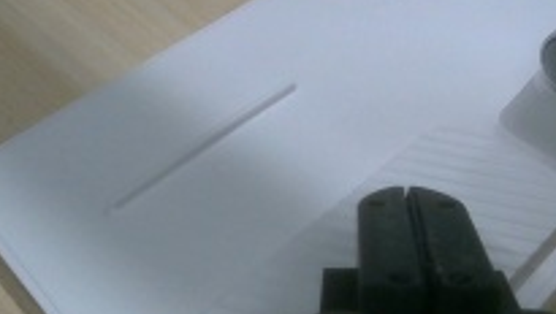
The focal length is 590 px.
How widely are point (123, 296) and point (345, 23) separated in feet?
0.321

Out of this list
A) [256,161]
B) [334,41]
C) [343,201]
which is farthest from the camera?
[334,41]

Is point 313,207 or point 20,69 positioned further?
point 20,69

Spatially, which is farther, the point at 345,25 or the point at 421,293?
the point at 345,25

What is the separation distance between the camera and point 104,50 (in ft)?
0.642

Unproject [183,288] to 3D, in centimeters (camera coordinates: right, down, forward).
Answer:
(-1.9, 2.6, 11.9)

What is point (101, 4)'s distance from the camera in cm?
21.1

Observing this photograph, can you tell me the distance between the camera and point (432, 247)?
0.081m

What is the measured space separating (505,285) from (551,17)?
0.115 metres

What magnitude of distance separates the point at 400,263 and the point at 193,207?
0.210 ft

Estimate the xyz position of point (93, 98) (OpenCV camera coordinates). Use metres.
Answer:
(-0.047, -0.015, 0.161)

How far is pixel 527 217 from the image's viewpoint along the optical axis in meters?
0.118

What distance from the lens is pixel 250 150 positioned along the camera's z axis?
0.142 metres

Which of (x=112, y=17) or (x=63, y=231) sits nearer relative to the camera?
(x=63, y=231)

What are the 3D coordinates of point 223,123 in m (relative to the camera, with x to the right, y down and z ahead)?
(-0.013, -0.008, 0.149)

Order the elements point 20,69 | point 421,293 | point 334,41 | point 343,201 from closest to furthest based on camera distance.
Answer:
point 421,293
point 343,201
point 334,41
point 20,69

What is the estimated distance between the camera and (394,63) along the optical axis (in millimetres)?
158

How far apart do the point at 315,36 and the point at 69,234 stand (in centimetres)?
8.3

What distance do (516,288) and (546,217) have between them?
0.017m

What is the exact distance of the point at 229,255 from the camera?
4.83 inches

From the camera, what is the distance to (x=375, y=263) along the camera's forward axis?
0.079m

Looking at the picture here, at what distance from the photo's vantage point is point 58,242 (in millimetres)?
132

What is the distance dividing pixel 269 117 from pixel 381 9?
0.175ft
